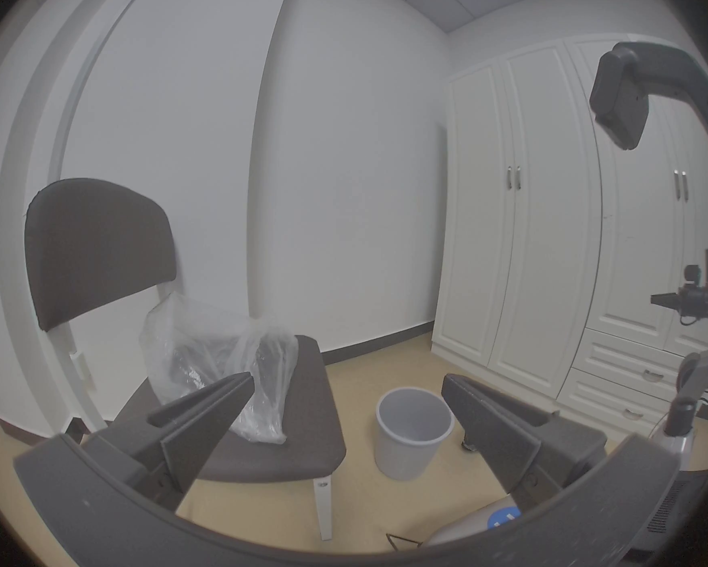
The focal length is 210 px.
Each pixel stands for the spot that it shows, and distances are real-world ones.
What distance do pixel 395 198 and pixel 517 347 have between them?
1029mm

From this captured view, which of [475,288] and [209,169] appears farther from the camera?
[475,288]

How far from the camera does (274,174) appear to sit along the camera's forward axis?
77.9cm

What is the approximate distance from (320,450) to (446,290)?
1.147 meters

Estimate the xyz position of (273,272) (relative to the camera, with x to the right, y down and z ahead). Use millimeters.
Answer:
(-355, -49, 875)

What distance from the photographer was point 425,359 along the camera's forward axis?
4.065 ft

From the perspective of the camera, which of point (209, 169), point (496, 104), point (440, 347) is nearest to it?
point (209, 169)

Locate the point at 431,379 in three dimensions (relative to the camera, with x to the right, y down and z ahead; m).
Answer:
(0.423, 0.523, 1.047)

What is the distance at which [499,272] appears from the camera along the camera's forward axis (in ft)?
2.994

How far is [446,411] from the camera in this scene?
54.8 cm

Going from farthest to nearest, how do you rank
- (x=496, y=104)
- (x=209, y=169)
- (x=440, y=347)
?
1. (x=440, y=347)
2. (x=496, y=104)
3. (x=209, y=169)

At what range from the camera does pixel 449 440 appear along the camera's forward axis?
0.654 metres

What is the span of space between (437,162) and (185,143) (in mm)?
1457

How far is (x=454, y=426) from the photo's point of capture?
2.359 feet

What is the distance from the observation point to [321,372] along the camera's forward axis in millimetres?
405

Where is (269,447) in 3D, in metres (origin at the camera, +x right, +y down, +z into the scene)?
(-0.106, 0.214, 0.217)

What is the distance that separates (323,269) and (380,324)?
1.746 feet

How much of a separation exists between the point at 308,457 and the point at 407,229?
123.9 centimetres

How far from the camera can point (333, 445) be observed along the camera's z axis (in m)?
0.242

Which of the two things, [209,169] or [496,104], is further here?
[496,104]

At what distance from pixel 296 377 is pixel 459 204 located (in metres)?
1.155

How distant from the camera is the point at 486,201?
0.916 m

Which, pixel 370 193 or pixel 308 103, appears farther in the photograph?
pixel 370 193
